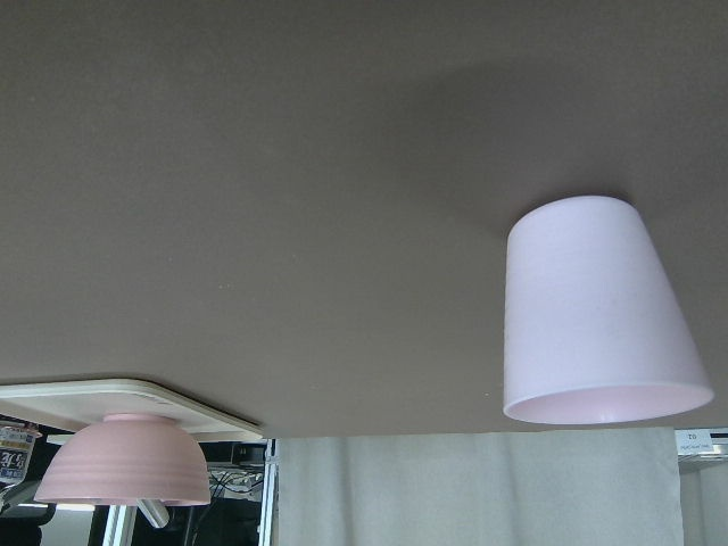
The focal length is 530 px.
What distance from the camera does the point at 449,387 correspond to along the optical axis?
527 mm

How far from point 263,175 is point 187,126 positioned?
0.036 meters

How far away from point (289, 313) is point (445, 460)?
1.083 m

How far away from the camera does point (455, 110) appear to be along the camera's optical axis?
0.179 m

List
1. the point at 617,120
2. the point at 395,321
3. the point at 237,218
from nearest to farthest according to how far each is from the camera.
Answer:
the point at 617,120
the point at 237,218
the point at 395,321

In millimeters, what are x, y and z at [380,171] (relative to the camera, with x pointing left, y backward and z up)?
(-6, -209, 41)

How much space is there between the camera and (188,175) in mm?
213

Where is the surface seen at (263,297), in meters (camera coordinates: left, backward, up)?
(0.062, -0.324, -0.013)

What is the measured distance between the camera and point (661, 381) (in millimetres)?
173

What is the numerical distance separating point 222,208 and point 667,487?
130.4 cm

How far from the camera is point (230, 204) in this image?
231mm

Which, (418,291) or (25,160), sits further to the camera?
(418,291)

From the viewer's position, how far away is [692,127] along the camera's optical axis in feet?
0.608

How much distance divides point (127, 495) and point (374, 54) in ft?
1.829

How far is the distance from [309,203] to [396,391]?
1.158ft

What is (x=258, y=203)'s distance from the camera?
229 millimetres

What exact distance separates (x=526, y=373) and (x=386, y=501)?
1218 mm

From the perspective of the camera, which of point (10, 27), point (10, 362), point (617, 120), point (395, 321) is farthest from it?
point (10, 362)

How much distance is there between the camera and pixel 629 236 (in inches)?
8.19

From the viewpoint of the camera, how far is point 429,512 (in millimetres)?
1272

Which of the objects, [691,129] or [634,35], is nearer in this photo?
[634,35]

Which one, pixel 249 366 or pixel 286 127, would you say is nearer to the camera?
pixel 286 127

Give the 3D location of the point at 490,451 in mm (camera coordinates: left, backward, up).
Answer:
(-309, -1293, -428)
